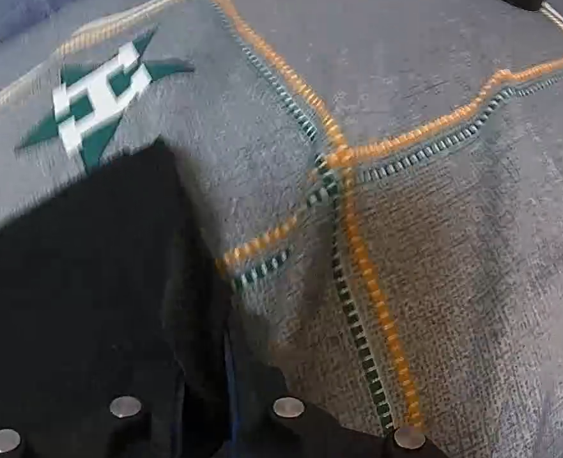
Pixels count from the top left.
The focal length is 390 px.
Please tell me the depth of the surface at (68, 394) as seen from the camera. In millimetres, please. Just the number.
116
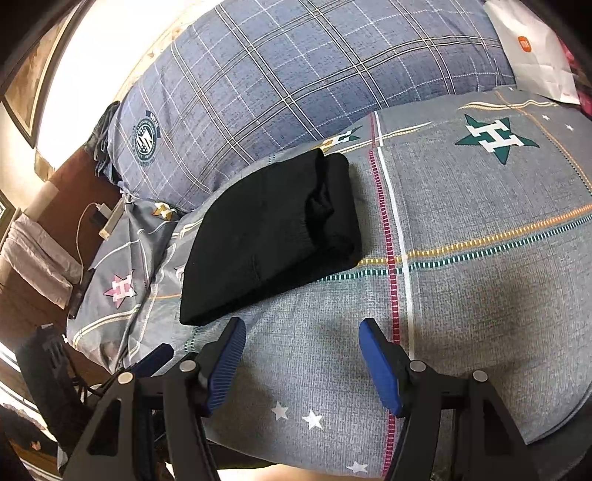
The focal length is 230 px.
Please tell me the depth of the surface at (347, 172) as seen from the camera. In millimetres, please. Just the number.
201
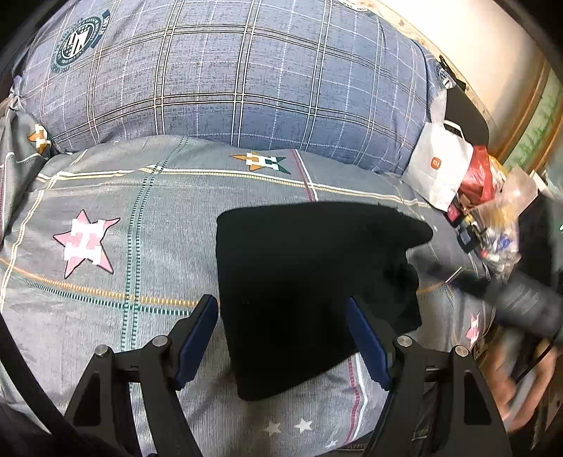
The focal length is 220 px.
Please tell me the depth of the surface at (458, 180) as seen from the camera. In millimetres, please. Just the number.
416
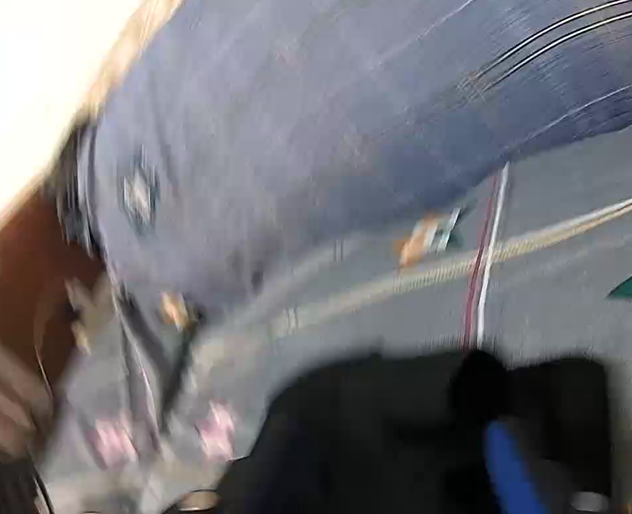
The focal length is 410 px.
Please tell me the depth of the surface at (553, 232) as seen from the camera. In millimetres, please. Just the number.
276
